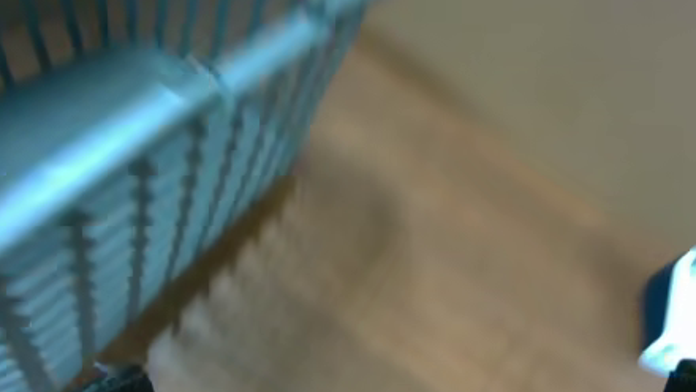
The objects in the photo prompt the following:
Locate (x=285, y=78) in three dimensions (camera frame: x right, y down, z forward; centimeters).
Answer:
(-3.6, -7.1, 31.8)

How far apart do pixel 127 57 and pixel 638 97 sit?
1.917 feet

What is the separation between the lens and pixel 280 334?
45.5 cm

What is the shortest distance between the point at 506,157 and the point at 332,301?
0.340 meters

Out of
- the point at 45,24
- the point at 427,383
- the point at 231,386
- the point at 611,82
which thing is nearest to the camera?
the point at 231,386

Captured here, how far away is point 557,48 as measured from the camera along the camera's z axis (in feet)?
1.962

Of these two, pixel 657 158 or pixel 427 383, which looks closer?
pixel 427 383

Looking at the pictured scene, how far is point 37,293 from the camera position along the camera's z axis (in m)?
0.256

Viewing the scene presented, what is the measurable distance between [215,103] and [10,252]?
101 mm

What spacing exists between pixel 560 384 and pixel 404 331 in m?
0.173

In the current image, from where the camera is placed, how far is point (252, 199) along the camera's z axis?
0.491 metres

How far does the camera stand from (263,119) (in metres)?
0.342

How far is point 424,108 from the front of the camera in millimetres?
697

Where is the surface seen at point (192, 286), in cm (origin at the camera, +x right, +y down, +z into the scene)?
(-13.2, 7.9, 46.1)

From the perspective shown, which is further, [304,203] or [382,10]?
[382,10]

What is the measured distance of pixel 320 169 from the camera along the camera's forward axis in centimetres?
58.0

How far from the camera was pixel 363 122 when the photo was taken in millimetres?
645

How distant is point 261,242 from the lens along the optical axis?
504mm

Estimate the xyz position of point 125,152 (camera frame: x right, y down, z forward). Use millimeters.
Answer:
(-87, -17, 218)

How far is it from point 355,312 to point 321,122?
0.800 feet

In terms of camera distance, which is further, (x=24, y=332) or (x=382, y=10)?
(x=382, y=10)

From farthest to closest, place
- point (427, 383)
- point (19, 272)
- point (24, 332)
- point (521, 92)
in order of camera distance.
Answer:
point (521, 92) → point (427, 383) → point (24, 332) → point (19, 272)

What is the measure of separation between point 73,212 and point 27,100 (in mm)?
365
